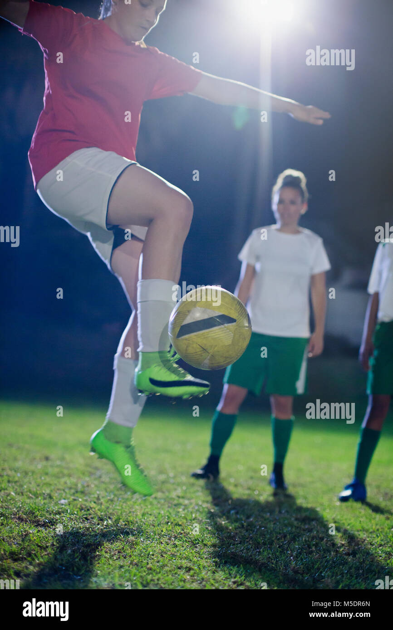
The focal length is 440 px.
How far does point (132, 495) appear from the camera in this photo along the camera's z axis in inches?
90.4

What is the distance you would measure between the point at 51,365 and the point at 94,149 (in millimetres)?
6974

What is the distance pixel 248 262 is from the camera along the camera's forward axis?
122 inches

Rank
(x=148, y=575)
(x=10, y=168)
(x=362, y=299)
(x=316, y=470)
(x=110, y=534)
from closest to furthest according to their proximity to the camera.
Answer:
(x=148, y=575), (x=110, y=534), (x=10, y=168), (x=316, y=470), (x=362, y=299)

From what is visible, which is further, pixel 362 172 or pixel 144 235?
pixel 362 172

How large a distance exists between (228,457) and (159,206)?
291 cm

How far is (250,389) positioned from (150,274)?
5.26ft

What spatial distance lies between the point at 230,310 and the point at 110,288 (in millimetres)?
3814

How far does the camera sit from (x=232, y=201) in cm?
353

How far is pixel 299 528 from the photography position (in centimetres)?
200

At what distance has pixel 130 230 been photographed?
187cm

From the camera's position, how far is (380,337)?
280 centimetres

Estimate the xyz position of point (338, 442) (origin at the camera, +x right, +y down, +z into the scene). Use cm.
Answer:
(173, 155, 533)

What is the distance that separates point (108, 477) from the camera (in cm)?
275

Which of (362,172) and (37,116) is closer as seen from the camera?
(37,116)

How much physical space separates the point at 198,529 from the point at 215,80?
6.46ft

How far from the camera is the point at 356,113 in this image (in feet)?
12.2

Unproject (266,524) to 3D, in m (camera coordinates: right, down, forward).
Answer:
(0.32, 0.96, 2.02)

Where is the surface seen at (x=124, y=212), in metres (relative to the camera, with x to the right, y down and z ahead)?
(-0.27, -0.38, 1.64)

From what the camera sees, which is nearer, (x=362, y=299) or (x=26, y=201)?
(x=26, y=201)

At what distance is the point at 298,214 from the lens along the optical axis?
123 inches

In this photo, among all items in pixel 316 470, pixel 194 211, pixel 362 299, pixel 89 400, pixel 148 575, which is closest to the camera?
pixel 148 575

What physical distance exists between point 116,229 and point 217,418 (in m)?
1.62
